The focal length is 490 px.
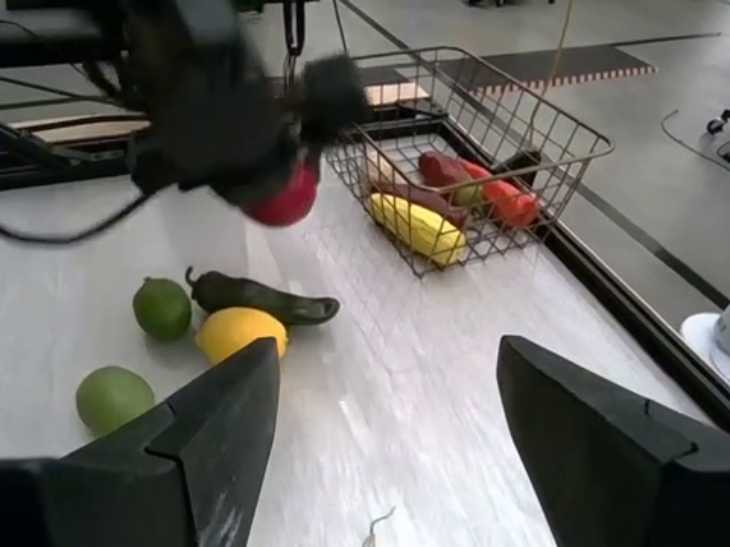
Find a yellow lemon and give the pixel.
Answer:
(244,330)

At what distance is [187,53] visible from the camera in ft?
0.734

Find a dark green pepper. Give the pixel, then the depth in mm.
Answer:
(257, 298), 415 mm

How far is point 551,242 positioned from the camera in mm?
546

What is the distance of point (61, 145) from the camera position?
609 millimetres

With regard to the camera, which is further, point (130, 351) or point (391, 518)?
point (130, 351)

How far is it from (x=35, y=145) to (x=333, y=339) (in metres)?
0.411

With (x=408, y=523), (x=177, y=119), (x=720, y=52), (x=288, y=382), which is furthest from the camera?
(x=720, y=52)

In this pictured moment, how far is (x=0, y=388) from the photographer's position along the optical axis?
37.2 cm

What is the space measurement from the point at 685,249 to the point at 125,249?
2.048 metres

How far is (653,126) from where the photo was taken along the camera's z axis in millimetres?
2679

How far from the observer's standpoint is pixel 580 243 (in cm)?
52.9

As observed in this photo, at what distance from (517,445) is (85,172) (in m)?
0.626

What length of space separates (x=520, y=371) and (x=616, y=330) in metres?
0.427

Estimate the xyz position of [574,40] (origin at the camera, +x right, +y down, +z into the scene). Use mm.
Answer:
(1501, -1680, 3606)

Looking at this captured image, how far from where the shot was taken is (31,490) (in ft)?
0.114

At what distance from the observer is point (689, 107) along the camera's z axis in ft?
9.477

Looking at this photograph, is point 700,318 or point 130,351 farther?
point 700,318

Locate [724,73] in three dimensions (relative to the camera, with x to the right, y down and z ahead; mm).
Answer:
(2335, -1301, 3290)
